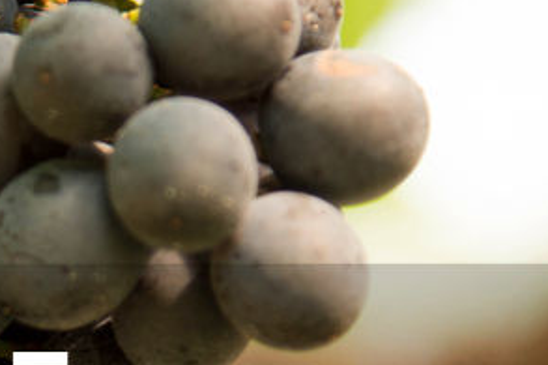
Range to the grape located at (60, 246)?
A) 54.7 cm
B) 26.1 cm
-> B) 26.1 cm
